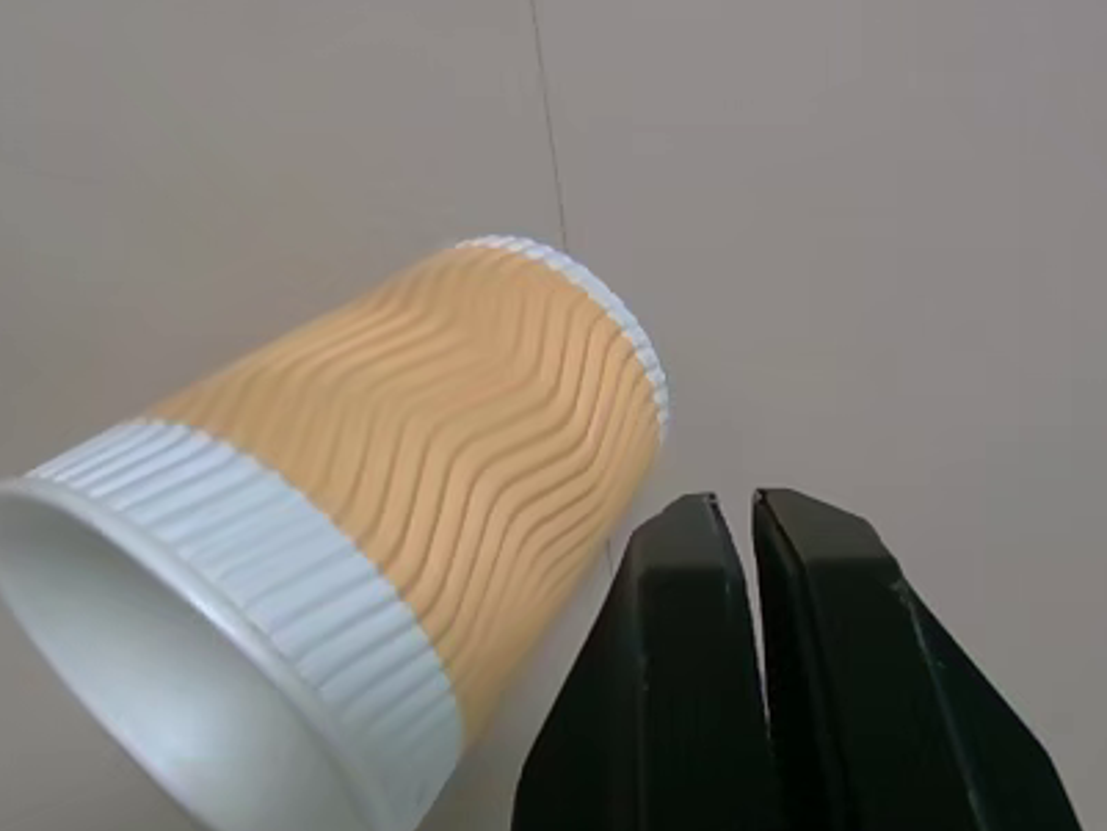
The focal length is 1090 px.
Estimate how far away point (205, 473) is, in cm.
12.1
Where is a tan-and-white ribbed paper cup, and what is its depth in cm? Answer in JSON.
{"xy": [296, 572], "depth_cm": 11.7}
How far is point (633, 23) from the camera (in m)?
0.27
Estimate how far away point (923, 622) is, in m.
0.07
